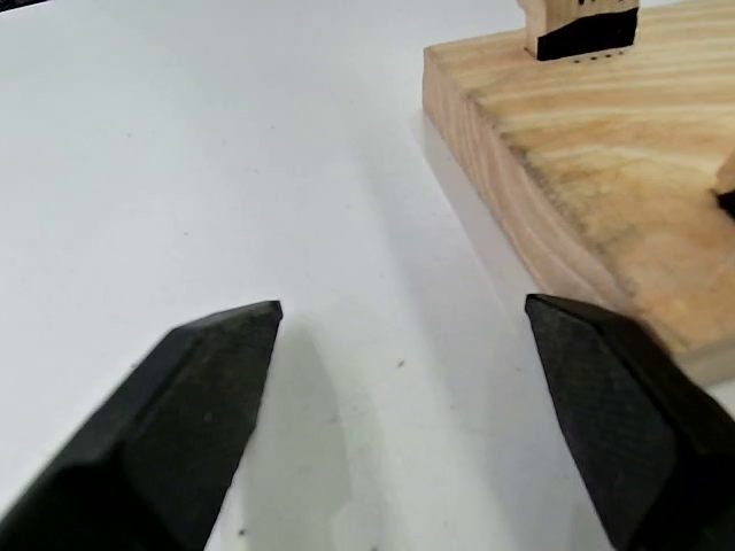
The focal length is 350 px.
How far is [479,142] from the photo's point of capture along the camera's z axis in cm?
13.1

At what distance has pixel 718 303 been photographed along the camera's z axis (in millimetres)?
73

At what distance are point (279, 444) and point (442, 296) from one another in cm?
6.4

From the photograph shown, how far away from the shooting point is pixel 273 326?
88 millimetres

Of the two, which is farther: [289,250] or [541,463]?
[289,250]

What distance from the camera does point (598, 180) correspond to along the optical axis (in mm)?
96

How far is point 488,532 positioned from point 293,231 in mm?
110

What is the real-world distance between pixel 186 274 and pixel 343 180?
0.236ft

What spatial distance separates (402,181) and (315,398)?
0.10m

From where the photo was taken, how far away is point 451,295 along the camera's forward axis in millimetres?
113

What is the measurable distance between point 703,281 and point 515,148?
0.06 m

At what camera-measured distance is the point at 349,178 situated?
0.15 m

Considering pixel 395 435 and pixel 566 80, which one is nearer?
pixel 395 435

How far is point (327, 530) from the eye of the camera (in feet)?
0.26

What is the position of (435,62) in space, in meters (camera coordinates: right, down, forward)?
(0.023, -0.096, 0.145)

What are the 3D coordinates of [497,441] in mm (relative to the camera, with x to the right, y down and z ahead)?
(30, 38, 88)

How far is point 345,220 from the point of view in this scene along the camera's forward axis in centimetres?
13.3

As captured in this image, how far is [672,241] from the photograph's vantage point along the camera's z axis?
0.08m

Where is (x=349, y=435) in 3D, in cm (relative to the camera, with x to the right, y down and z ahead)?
(-0.8, 3.7, 9.1)
